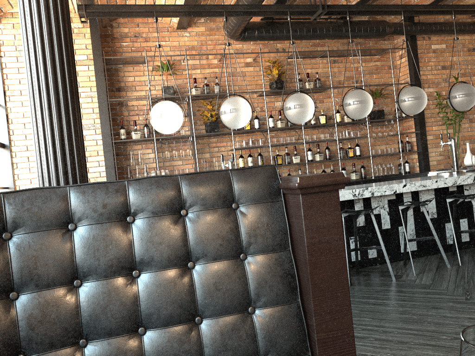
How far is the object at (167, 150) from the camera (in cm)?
588.5
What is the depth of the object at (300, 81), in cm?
651.9
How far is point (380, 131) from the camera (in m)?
6.713
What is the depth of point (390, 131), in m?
6.764
